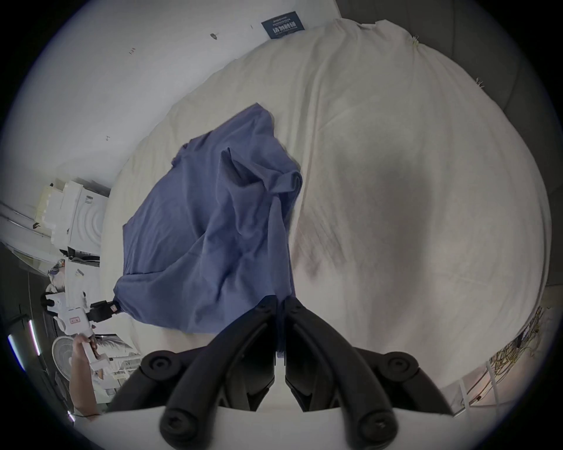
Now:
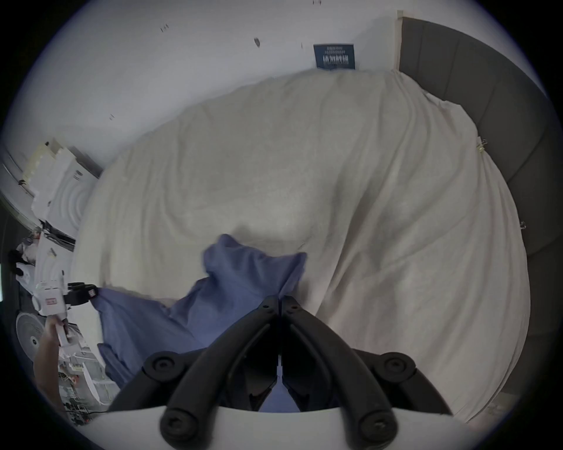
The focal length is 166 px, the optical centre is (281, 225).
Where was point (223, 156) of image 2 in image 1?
[205, 117]
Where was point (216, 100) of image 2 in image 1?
[194, 91]
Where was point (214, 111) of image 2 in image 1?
[194, 97]
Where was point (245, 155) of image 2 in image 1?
[220, 108]
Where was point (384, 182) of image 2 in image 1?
[316, 80]
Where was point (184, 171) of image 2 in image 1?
[179, 140]
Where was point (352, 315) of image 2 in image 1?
[309, 160]
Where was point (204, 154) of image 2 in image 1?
[192, 123]
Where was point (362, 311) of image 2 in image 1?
[316, 155]
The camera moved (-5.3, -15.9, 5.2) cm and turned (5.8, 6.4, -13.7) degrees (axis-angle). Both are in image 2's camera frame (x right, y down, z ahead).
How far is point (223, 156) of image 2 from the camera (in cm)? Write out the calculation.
In image 1: (205, 117)
Lens distortion: too large to triangulate
Depth: about 32.1 cm
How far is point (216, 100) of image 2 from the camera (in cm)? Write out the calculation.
In image 1: (194, 91)
Lens distortion: too large to triangulate
Depth: about 51.0 cm
